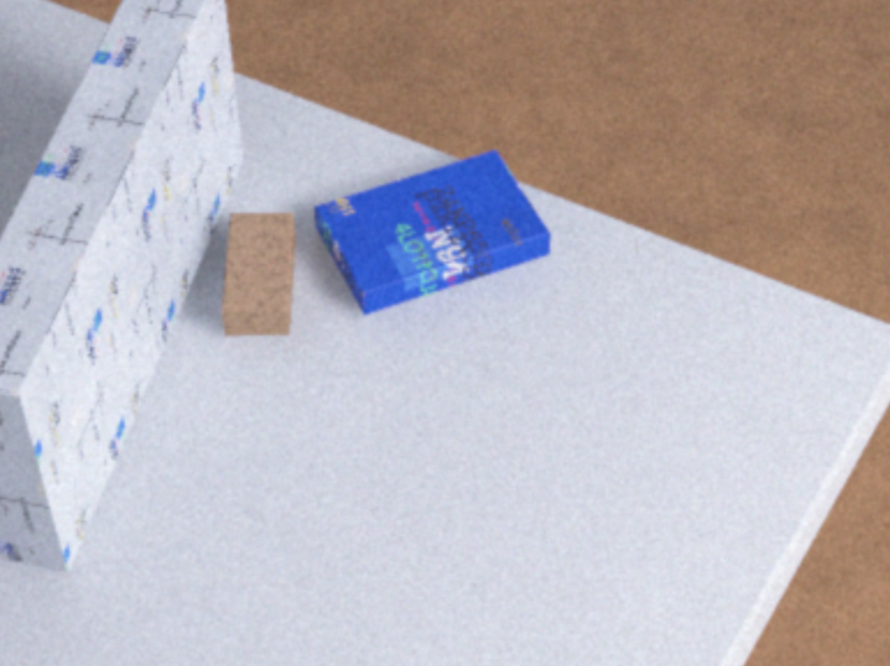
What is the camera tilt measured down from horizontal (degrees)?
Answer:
49
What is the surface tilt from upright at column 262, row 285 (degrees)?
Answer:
90
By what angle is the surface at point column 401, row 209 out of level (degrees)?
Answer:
0
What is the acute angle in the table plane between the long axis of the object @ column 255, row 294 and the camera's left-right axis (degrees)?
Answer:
90
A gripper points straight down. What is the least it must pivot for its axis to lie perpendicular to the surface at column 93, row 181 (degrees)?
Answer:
0
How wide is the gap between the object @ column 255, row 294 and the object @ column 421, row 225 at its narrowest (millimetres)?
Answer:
9
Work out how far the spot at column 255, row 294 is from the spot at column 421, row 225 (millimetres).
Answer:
72
